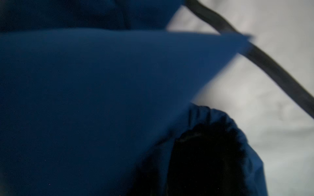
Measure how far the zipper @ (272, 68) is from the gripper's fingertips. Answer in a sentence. The straight-line distance between the gripper tips and the zipper @ (272, 68) is 0.12 m.
